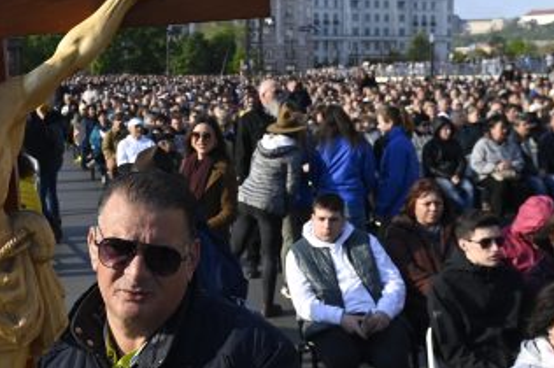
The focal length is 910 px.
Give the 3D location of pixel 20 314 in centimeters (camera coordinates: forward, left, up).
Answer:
(170, 49, -25)

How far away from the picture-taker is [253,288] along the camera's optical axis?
8.82 m

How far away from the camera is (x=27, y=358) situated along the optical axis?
5.73 ft

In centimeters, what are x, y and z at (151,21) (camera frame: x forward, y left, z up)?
(204, 28, 37)

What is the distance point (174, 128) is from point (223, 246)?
9508mm

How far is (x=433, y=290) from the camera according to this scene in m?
4.78

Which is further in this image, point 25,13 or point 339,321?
point 339,321

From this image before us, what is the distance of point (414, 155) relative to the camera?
29.3 feet

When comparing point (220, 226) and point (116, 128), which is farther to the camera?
point (116, 128)

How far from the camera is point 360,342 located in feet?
16.9

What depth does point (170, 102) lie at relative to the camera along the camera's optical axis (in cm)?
2131

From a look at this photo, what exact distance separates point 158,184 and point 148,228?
0.11 metres

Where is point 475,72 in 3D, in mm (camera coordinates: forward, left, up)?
(61215, -12817, 7326)

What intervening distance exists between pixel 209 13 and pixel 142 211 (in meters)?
0.51

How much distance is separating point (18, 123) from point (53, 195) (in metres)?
9.54

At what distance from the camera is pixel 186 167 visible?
7.74 m

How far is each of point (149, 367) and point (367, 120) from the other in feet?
38.0

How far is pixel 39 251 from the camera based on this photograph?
1.75 metres

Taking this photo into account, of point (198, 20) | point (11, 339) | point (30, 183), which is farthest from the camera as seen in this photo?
point (30, 183)

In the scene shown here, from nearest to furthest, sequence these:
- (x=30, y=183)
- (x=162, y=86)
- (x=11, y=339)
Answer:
(x=11, y=339)
(x=30, y=183)
(x=162, y=86)

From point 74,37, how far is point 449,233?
191 inches

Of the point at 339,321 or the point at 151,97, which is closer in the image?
the point at 339,321

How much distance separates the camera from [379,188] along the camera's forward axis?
28.9 feet
